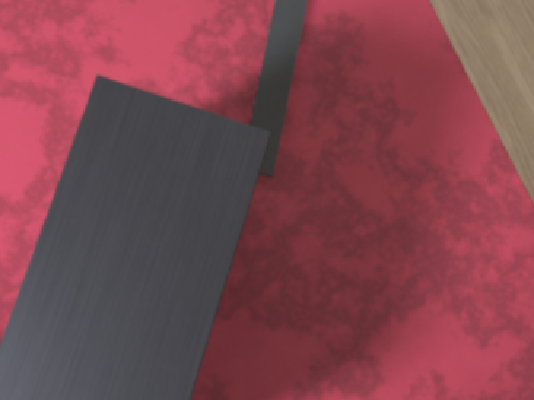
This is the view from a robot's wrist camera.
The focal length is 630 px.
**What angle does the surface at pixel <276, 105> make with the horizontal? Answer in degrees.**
0

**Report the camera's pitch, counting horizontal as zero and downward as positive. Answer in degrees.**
79

